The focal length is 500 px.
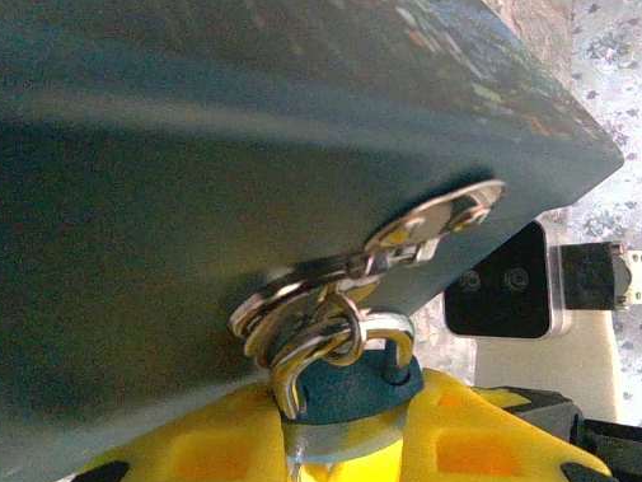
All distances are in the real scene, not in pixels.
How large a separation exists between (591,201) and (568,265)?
21.02 inches

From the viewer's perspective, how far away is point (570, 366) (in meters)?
0.170

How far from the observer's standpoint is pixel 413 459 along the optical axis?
0.064 metres

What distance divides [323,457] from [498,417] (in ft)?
0.093

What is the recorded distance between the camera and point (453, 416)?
75 mm

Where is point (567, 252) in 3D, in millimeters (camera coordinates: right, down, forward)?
(85, 4, 170)

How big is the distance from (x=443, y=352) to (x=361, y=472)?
25.5cm

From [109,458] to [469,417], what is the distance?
1.97 inches

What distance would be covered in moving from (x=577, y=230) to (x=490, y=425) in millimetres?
647

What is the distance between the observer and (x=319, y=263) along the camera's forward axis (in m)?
0.066

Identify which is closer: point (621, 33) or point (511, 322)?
point (511, 322)

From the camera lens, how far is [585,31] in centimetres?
63.9

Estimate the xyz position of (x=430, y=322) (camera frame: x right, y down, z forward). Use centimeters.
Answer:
(7.1, 5.3, 32.6)

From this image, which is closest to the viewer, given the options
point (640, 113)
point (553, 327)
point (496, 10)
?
point (553, 327)

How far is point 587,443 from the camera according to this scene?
149 mm

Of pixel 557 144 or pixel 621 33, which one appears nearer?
pixel 557 144

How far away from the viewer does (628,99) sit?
60.6 cm

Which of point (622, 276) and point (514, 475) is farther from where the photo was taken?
point (622, 276)

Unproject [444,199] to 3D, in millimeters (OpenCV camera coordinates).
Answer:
(17, -6, 67)

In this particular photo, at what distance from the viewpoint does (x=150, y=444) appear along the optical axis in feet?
0.224

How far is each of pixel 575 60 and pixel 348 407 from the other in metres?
0.713

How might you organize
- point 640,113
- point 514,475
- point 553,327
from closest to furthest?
point 514,475 → point 553,327 → point 640,113

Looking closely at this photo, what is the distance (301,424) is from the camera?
0.075 m
